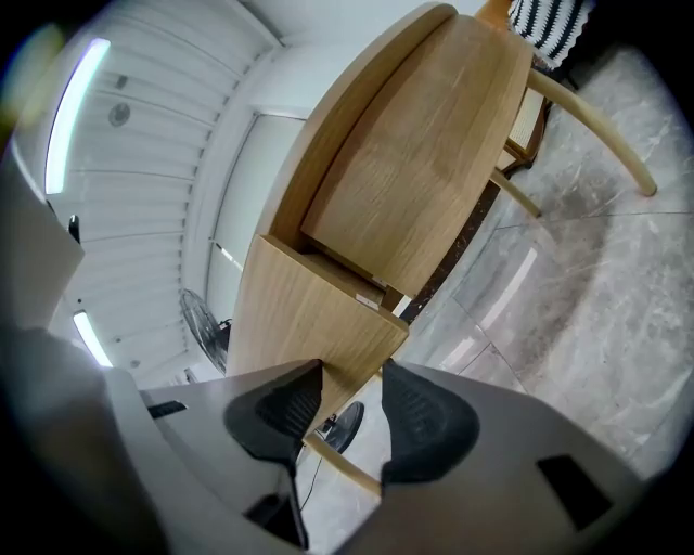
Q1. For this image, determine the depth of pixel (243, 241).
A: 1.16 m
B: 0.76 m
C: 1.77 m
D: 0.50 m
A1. C

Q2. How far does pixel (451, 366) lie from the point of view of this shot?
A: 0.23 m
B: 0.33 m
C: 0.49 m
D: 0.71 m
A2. C

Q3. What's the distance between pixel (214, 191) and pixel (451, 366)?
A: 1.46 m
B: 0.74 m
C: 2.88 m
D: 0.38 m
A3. C

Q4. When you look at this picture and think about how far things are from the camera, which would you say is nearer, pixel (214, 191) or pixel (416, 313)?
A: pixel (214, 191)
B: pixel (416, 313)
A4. B

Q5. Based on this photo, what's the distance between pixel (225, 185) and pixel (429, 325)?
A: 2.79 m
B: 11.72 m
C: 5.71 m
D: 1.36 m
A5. A

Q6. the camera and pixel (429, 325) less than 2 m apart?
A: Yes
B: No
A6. A

